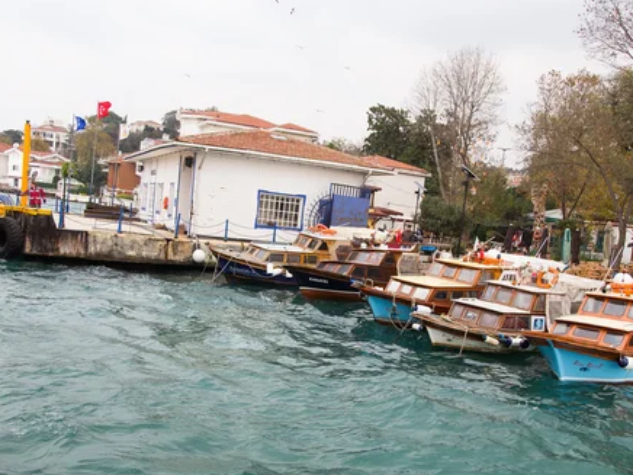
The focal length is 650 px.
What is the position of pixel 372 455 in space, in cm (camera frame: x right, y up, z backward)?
(80, -312, -933)

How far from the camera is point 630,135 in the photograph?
1248 inches

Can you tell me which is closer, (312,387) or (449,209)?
(312,387)

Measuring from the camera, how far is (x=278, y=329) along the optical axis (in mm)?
16955

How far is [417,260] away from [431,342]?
639 cm

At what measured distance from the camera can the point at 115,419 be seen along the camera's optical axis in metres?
9.67

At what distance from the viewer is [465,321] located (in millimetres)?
16054

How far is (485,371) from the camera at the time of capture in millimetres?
14707

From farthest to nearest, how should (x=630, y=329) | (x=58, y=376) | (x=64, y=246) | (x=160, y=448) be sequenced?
(x=64, y=246) → (x=630, y=329) → (x=58, y=376) → (x=160, y=448)

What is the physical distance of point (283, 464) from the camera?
870cm

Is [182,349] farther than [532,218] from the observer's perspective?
No

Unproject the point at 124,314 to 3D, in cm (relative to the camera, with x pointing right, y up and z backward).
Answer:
(-493, -197, -1683)

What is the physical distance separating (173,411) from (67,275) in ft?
43.4

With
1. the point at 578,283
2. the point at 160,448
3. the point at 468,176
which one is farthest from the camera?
the point at 468,176

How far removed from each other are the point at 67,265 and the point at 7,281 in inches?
160

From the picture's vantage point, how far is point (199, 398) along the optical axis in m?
10.9

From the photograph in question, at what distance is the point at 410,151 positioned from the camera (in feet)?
180

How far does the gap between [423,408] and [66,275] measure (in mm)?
14580

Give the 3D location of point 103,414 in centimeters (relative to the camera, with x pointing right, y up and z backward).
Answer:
(-317, -264, -979)

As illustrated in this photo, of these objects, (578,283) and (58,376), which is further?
(578,283)

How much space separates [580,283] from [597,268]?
29.1 ft

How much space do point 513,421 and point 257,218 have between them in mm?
18935

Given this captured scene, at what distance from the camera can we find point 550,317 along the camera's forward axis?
16440mm
